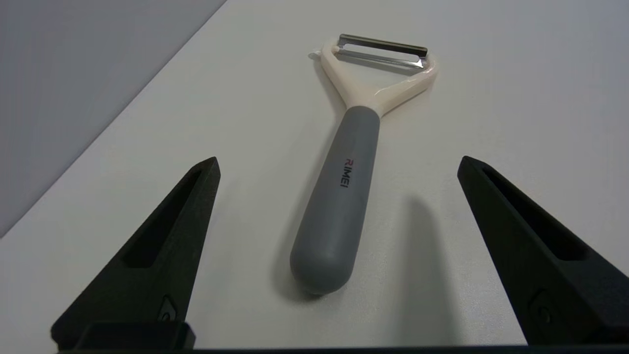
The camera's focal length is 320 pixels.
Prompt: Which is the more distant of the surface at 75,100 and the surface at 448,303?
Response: The surface at 75,100

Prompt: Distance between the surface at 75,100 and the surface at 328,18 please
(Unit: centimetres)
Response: Around 16.2 cm

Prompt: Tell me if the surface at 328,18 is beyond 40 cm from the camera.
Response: No

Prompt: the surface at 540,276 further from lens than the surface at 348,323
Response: No

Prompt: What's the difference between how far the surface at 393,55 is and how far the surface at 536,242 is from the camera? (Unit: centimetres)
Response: Around 12.4 cm

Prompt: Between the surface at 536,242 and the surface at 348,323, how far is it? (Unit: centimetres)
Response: Around 7.6 cm

